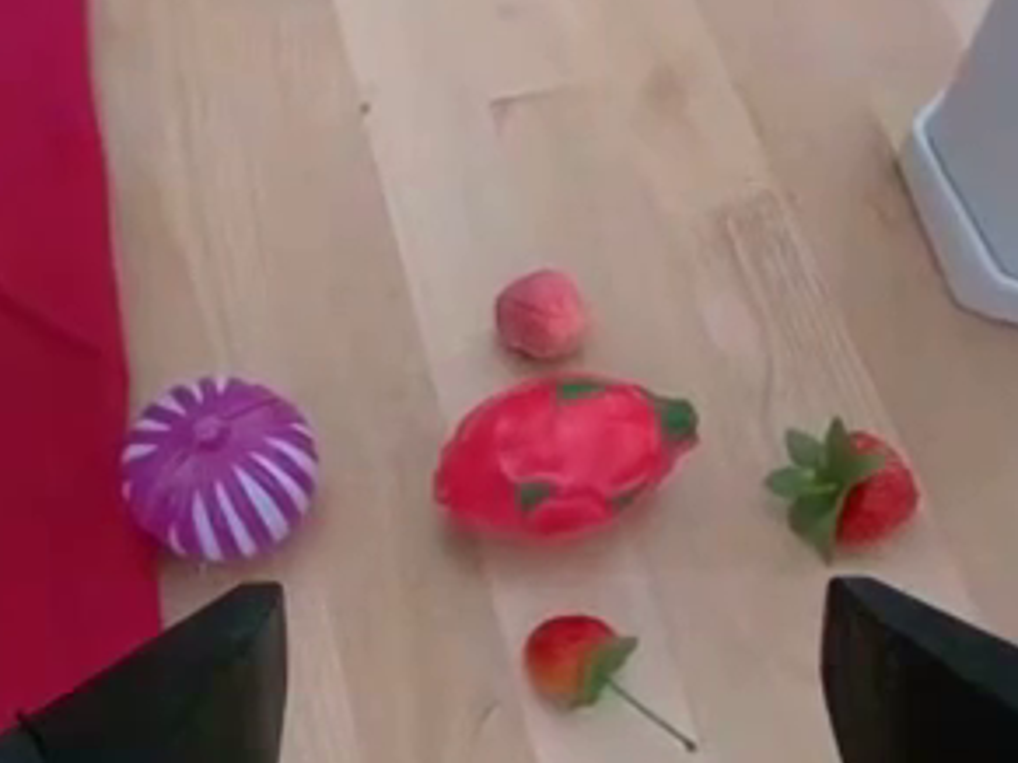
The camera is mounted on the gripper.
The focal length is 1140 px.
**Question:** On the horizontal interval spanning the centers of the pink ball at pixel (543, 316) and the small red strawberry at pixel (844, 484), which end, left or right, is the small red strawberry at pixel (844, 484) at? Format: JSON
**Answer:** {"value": "right"}

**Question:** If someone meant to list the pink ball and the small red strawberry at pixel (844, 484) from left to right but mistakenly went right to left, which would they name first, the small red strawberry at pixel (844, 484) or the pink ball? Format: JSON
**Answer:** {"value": "the small red strawberry"}

